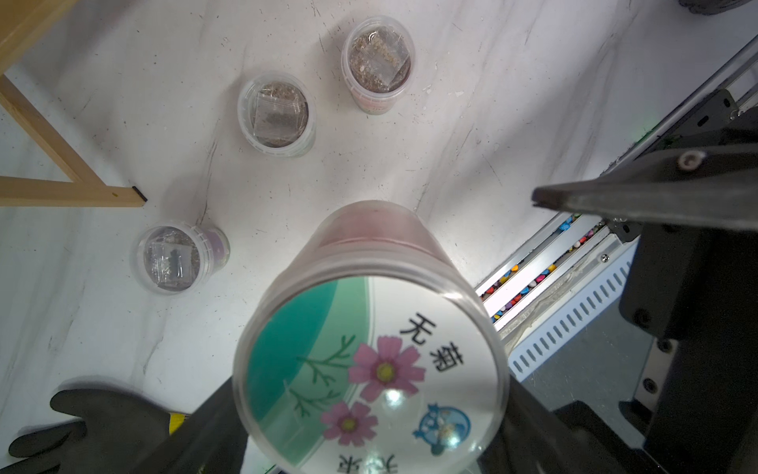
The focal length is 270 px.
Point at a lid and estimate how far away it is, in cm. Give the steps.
Location: (369, 382)
Opposite edges: (234, 375), (503, 375)
Apparent size = 503 - 234 = 269 px
Physical size: about 7.8 cm
Depth = focal length * physical size / apparent size = 270 * 7.8 / 269 = 7.8 cm
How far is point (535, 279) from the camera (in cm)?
33.9
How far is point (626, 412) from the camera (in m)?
0.131
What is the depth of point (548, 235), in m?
0.333
